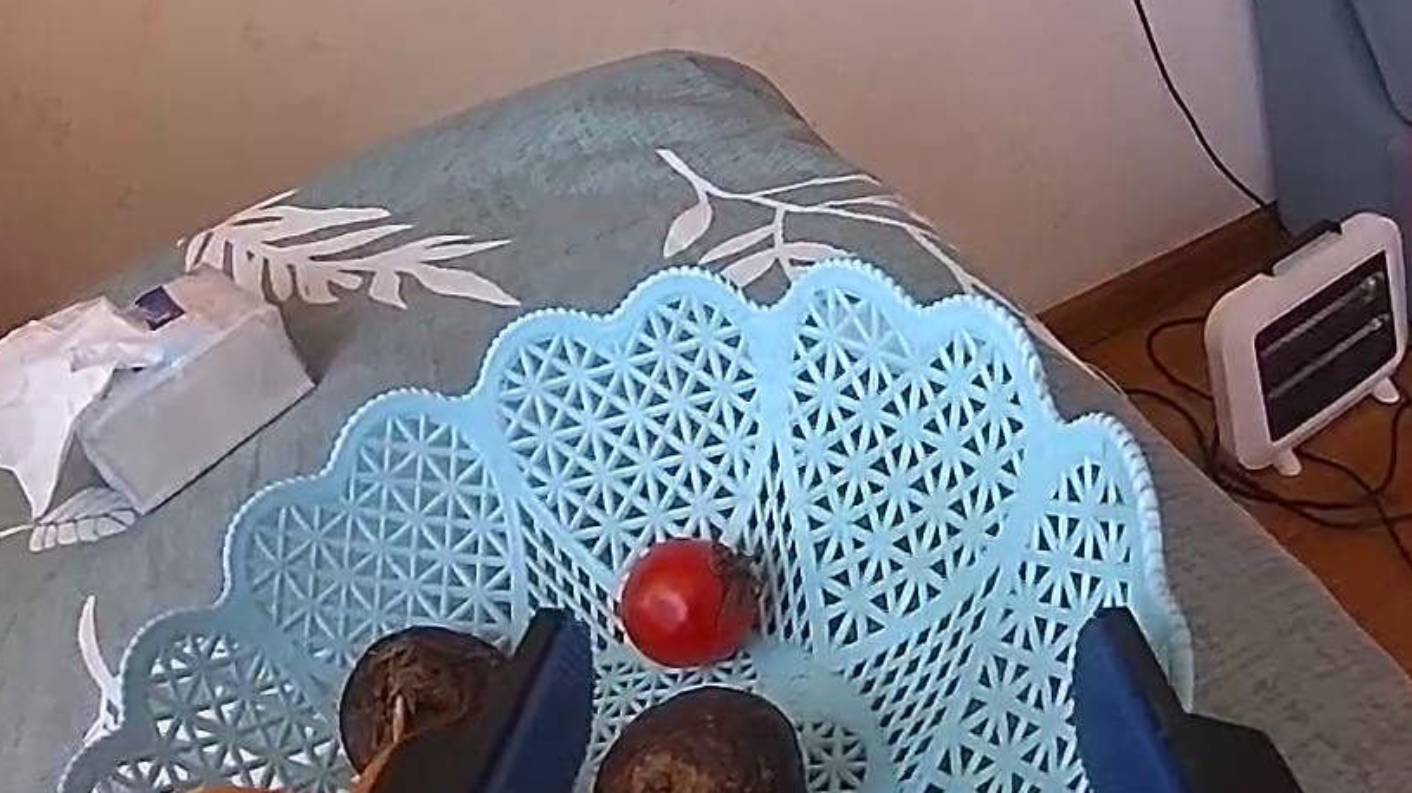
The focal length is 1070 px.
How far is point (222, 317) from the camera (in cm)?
36.6
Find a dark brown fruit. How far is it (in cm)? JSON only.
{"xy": [416, 681], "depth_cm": 19.9}
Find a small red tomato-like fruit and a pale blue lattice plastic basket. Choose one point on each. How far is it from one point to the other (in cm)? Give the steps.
Small red tomato-like fruit: pixel (685, 594), depth ≈ 20.6 cm
Pale blue lattice plastic basket: pixel (936, 532), depth ≈ 19.6 cm
Difference in the image plane ≈ 5.0 cm
Depth difference = 20.6 - 19.6 = 1.0 cm
Total distance = √(difference in the image plane² + depth difference²) = √(5.0² + 1.0²) = 5.1 cm
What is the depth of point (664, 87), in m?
0.519
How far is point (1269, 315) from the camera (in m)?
1.133
